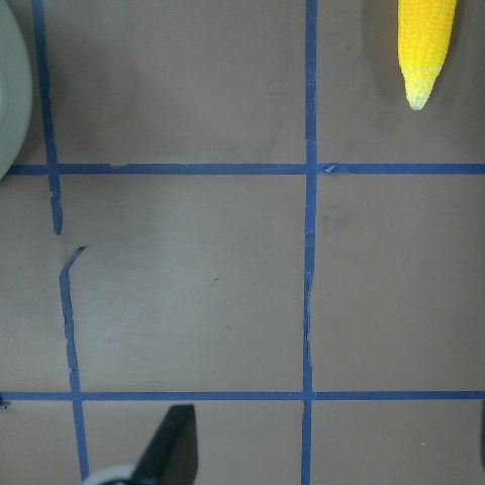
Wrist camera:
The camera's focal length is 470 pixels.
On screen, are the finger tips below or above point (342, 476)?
Above.
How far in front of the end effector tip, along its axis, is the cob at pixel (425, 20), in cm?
23.9 cm.
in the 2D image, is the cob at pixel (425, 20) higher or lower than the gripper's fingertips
Higher.
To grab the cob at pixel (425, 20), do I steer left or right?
Right.
